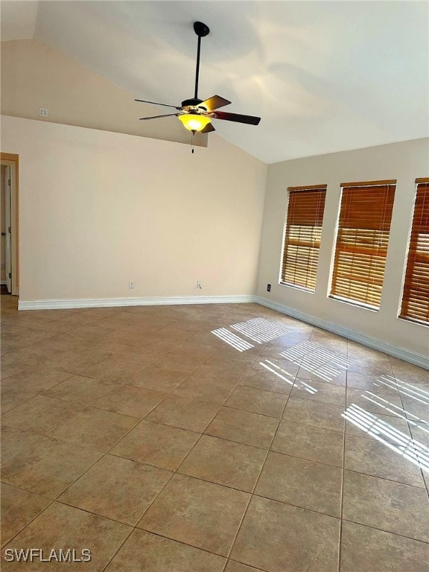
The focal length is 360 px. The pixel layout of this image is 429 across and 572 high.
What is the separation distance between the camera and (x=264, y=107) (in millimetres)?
4578

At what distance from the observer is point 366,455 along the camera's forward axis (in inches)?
96.1

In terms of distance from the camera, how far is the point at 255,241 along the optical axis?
6.68m

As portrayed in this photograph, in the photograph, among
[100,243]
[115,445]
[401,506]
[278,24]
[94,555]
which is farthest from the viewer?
[100,243]

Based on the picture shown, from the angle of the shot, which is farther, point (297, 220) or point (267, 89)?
point (297, 220)

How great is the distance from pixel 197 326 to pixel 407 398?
2722 mm

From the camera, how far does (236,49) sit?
361 centimetres

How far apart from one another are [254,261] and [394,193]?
2.88 m

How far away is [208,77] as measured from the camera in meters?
4.34

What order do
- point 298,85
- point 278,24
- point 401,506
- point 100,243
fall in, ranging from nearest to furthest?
1. point 401,506
2. point 278,24
3. point 298,85
4. point 100,243

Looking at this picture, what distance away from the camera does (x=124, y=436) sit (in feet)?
8.10

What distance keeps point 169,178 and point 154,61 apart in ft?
5.81

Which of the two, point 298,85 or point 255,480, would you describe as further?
point 298,85

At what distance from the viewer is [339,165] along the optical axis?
16.4 feet

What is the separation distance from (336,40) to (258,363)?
3080 millimetres

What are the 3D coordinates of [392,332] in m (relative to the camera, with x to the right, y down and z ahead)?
(2.15, 0.56, 4.36)

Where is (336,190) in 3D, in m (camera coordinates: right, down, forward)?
(1.72, -1.35, 5.09)

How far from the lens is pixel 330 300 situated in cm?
524

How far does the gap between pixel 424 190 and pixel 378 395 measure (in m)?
2.33

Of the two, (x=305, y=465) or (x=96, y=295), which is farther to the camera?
(x=96, y=295)

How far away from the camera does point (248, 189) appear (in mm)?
6449

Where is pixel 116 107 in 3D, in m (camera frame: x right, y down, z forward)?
(-1.50, -2.73, 5.52)

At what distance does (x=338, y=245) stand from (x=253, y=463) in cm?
364
